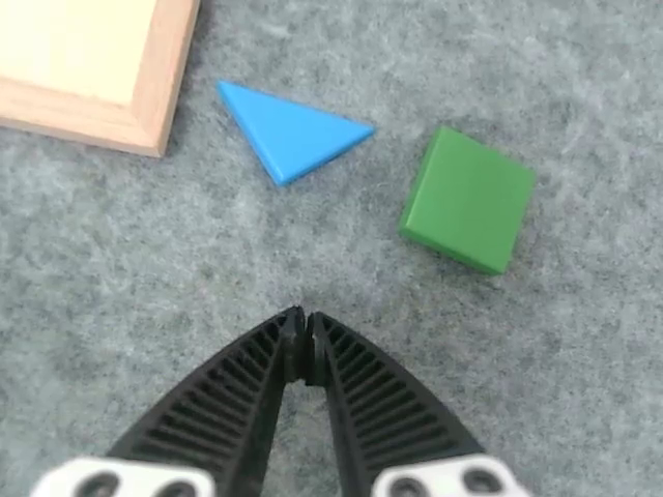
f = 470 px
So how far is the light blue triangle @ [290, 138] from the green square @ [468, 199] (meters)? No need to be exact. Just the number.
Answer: 0.06
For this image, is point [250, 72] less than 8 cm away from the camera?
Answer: no
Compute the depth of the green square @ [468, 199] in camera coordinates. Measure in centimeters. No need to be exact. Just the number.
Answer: 14
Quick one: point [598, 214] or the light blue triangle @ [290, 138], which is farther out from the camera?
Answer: point [598, 214]
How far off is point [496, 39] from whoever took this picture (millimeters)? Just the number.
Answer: 163
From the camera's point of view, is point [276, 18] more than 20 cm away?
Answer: no
